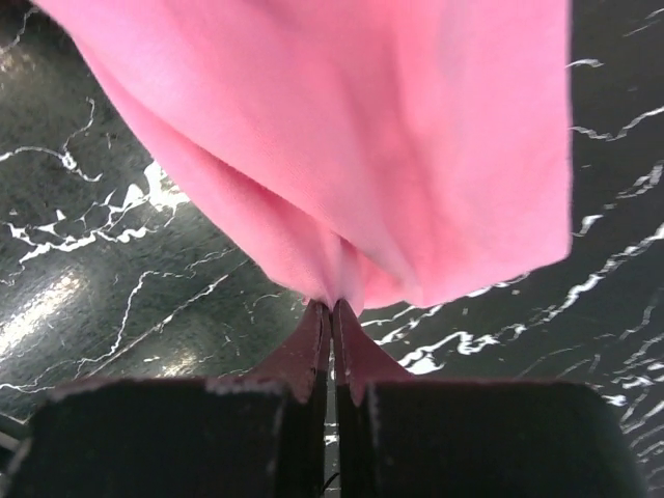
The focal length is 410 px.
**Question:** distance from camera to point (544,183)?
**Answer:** about 7.2 inches

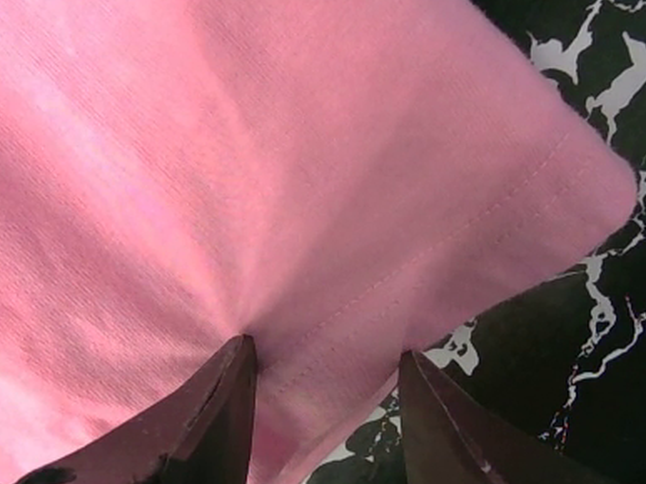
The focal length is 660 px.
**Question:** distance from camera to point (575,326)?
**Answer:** about 6.1 inches

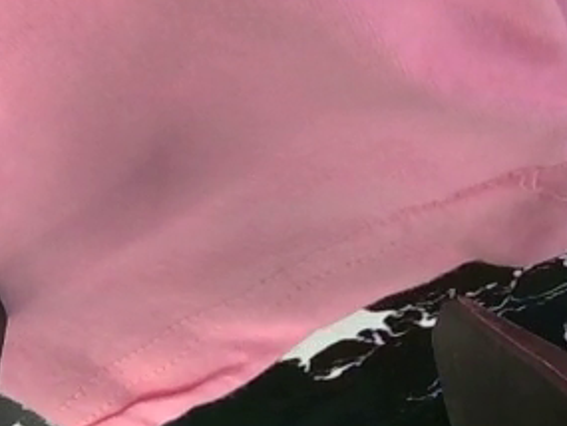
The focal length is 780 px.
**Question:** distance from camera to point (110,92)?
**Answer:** about 4.6 inches

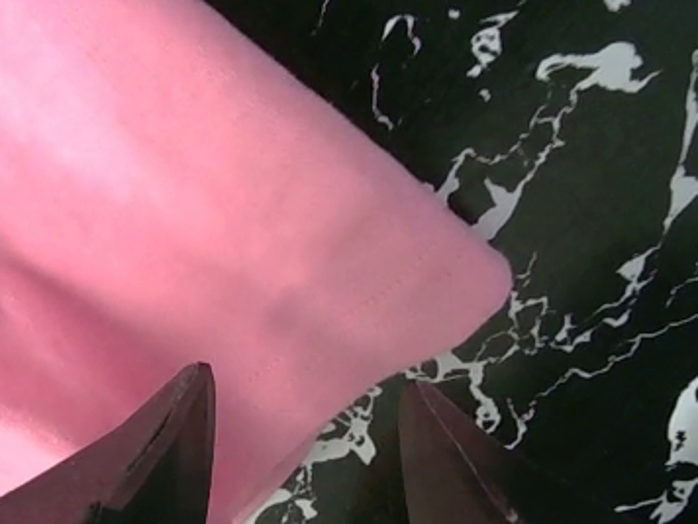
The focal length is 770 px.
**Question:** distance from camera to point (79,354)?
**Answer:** about 6.8 inches

